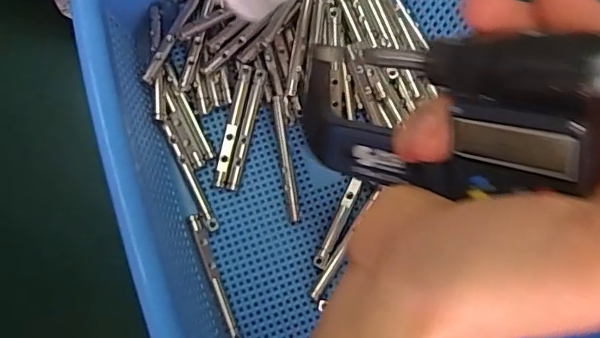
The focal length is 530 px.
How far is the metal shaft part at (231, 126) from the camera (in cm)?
31.1
